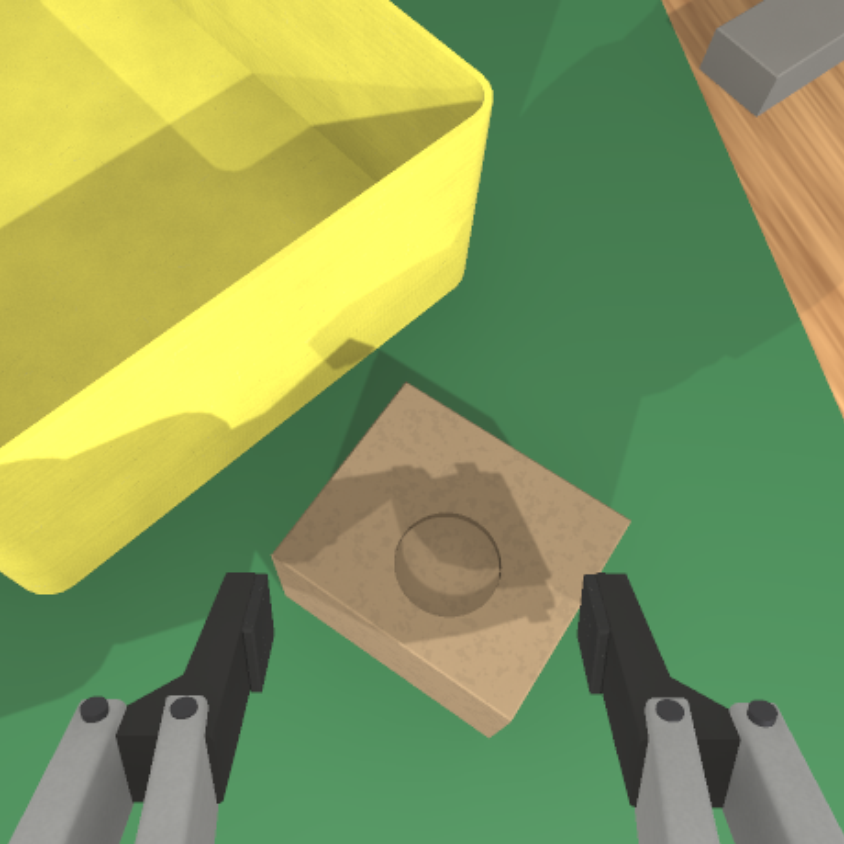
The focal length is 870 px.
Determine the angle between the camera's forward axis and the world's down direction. 26 degrees
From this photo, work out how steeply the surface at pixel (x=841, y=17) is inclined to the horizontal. 0 degrees
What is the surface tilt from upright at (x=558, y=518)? 90 degrees
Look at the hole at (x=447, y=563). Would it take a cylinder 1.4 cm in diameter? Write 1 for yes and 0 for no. 1
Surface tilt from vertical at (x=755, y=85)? 0 degrees
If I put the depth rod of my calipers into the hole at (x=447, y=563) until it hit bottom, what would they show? 0.3 cm
